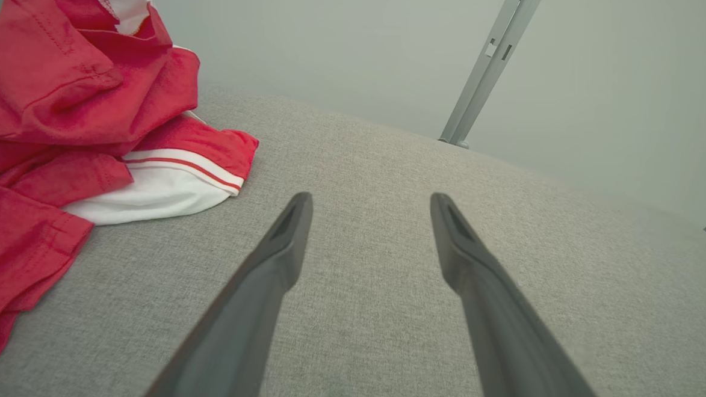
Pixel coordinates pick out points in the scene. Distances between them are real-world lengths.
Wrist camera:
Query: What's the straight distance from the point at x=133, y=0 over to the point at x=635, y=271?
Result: Close to 53.3 cm.
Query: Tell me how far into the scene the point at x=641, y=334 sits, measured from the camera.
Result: It's about 24.3 cm away.
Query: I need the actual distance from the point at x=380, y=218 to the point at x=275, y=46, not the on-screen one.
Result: Looks like 59.1 cm.
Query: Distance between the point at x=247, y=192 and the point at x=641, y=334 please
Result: I'd say 36.7 cm.
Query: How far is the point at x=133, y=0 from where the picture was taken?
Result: Close to 20.2 cm.
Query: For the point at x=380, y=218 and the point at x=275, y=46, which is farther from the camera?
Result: The point at x=275, y=46 lies farther out.
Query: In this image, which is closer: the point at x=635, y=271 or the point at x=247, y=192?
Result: The point at x=247, y=192.
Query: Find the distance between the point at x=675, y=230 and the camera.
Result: Roughly 43.4 cm.
